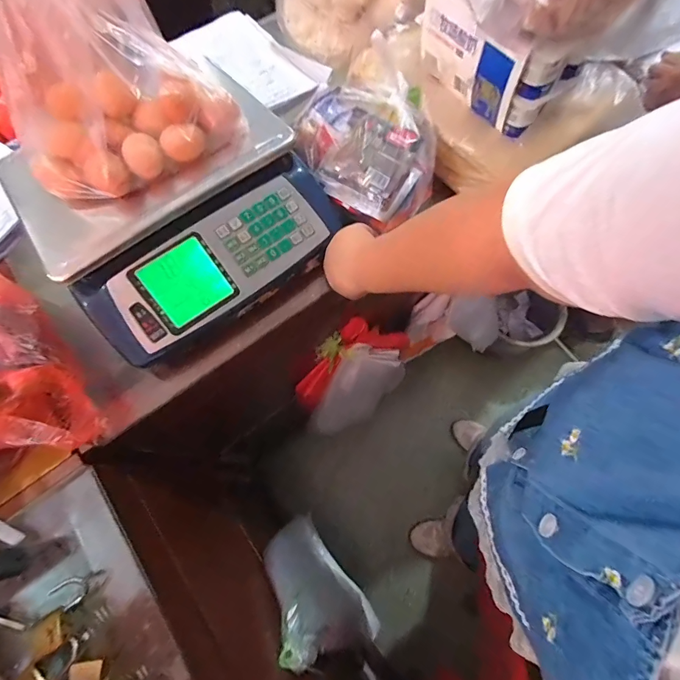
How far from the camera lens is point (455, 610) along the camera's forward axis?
1.34m

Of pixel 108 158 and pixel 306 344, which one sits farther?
pixel 306 344

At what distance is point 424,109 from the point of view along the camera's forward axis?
21.75 inches

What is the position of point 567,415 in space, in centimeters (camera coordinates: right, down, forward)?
(16.9, 5.6, 27.3)

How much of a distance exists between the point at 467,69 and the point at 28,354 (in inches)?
27.27

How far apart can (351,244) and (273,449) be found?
866 millimetres

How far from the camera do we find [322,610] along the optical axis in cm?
72.3

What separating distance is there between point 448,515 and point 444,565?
39.9 cm

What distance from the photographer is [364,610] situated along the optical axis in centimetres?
88.5

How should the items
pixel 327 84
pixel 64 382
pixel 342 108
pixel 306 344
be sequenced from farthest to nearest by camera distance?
pixel 306 344, pixel 327 84, pixel 342 108, pixel 64 382

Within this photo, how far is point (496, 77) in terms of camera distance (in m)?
0.49

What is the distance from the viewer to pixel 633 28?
1.362 ft

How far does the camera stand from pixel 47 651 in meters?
0.39

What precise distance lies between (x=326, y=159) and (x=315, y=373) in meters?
0.46

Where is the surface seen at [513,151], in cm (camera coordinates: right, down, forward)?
(25.0, -27.2, 52.9)

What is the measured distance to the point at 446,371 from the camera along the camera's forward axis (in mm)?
1343

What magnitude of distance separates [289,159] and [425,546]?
1.16 metres

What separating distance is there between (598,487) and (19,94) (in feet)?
1.94

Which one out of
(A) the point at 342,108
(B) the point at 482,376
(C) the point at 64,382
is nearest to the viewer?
(C) the point at 64,382

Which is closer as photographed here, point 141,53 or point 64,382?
point 141,53

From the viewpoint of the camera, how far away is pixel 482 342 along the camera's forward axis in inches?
34.78

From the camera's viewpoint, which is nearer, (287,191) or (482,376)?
(287,191)

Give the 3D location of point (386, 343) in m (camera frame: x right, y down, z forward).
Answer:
(0.111, 0.009, 0.877)
